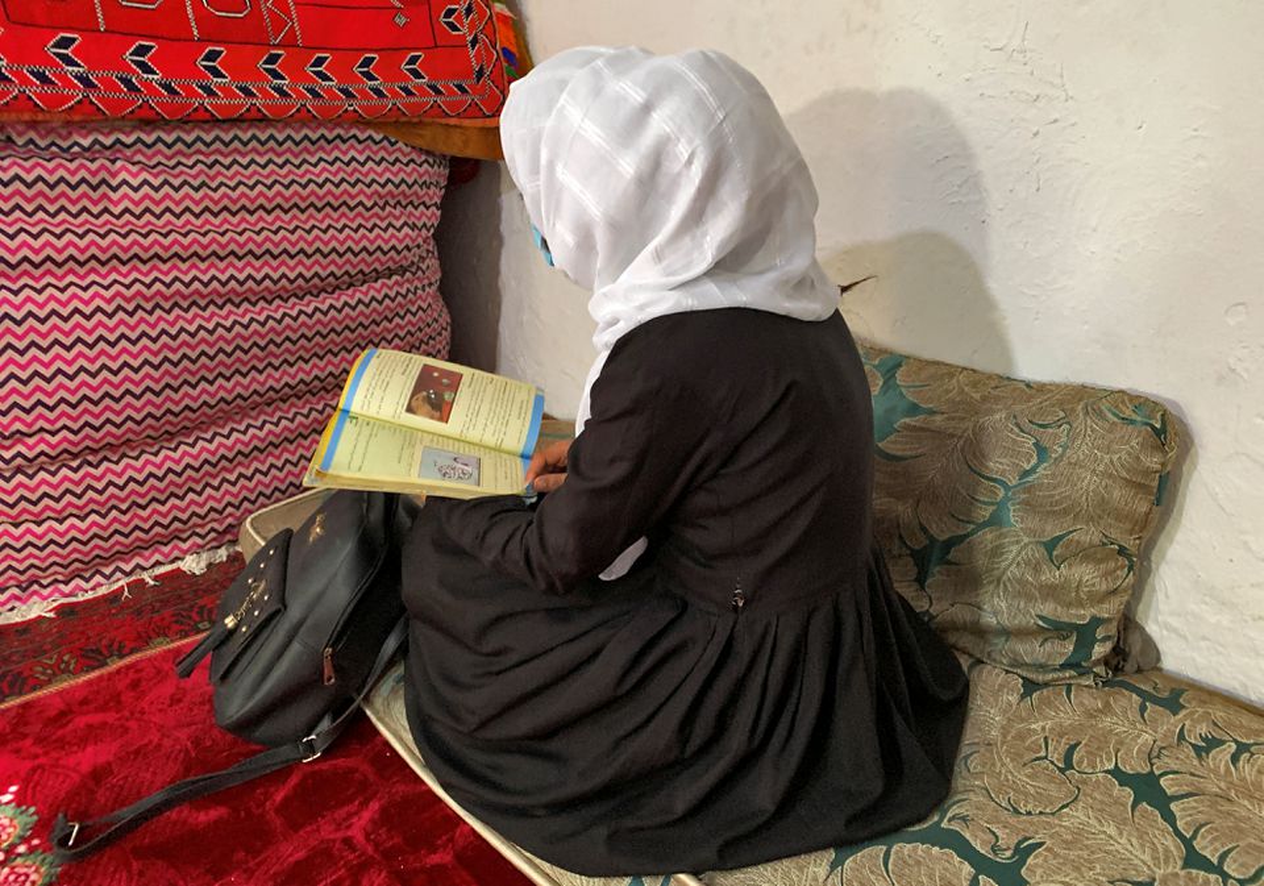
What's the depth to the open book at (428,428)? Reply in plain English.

5.1 feet.

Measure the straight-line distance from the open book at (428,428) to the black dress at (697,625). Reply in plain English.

roughly 1.7 feet

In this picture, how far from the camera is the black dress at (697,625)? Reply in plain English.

Maybe 4.0 feet.

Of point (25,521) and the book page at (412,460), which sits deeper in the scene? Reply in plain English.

Point (25,521).

